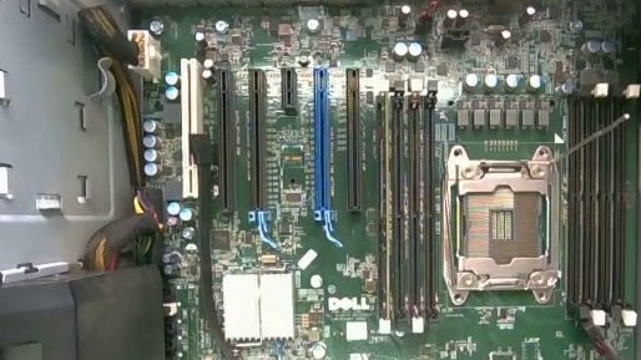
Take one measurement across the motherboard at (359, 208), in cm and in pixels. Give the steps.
Real size: about 30.3 cm
Edges: (166, 210), (634, 206)
Size in the image = sqrt((634 - 166)^2 + (210 - 206)^2) = 468 px
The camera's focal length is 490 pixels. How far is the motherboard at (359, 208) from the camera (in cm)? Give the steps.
Distance = focal length * real size / size in the image = 490 * 30.3 / 468 = 31.7 cm
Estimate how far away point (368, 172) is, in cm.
31.8
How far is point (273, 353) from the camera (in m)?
0.321
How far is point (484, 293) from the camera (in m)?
0.322
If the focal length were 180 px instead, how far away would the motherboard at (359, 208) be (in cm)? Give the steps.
Distance = focal length * real size / size in the image = 180 * 30.3 / 468 = 11.7 cm
